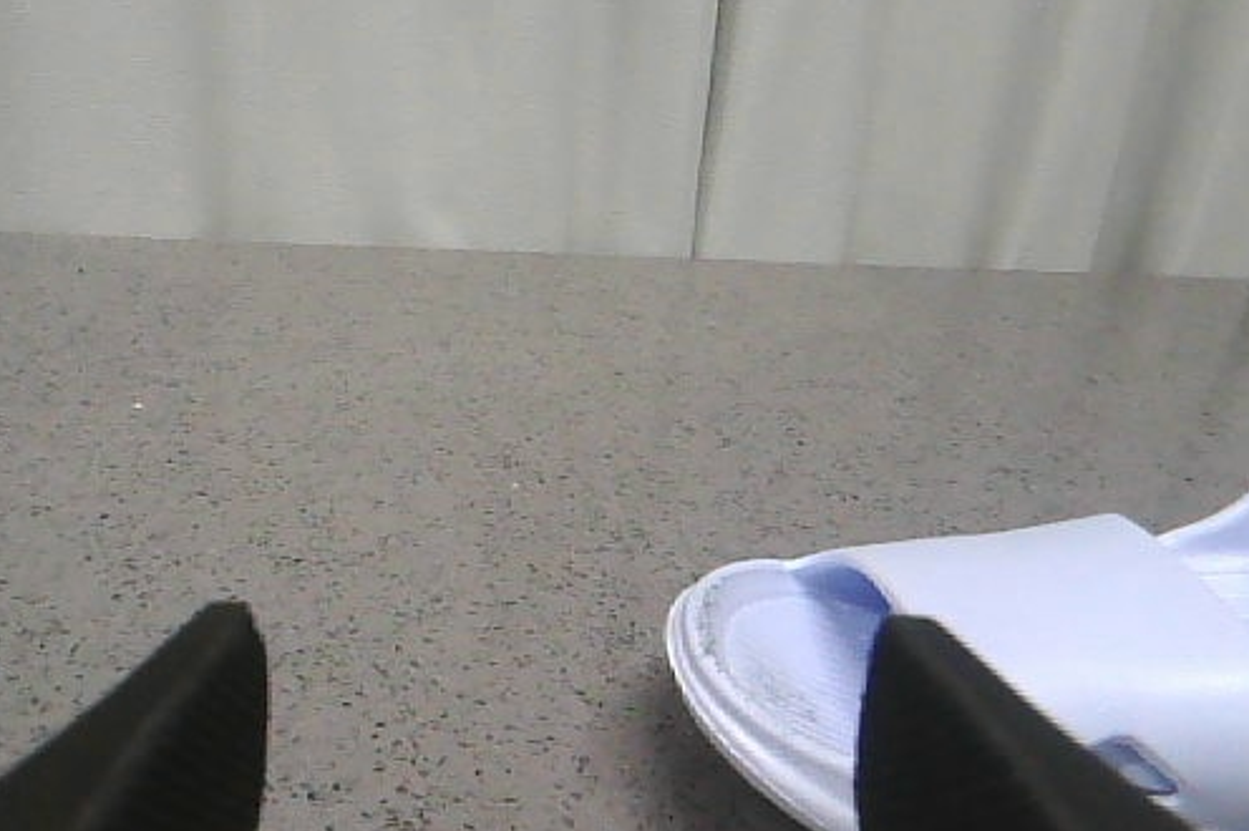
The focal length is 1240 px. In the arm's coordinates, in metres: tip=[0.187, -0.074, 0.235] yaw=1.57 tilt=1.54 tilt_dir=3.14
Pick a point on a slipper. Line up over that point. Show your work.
Slipper: pixel (1204, 655)
Where the gripper would land: below the picture
Offset right in the picture: about 0.146 m
Offset up in the picture: about 0.125 m
Picture right, in the arm's axes = (cos(yaw), sin(yaw)) = (cos(1.57), sin(1.57)) = (0.001, 1.000)
Picture up, in the arm's axes = (-sin(yaw), cos(yaw)) = (-1.000, 0.001)
Move = offset right * picture right + offset up * picture up = 0.146 * (0.001, 1.000) + 0.125 * (-1.000, 0.001) = (-0.125, 0.146) m
Target = tip + move = (0.187, -0.074) + (-0.125, 0.146) = (0.062, 0.072) m
Distance to move = sqrt((-0.125)^2 + 0.146^2) = 0.192 m
Lined up before moving (within 0.02 m)? 0.192 >= 0.02, so no
